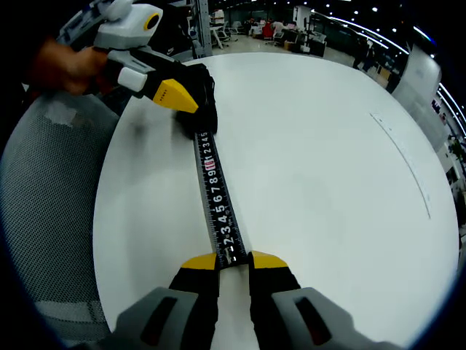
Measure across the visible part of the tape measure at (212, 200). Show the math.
Physical size ≈ 2.5 cm
Endpoints: (203, 203), (229, 196)
Size in pixels = sqrt((229 - 203)^2 + (203 - 196)^2) = 27 px
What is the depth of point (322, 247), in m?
0.124
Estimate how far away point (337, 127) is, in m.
0.210
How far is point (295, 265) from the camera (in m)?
0.119
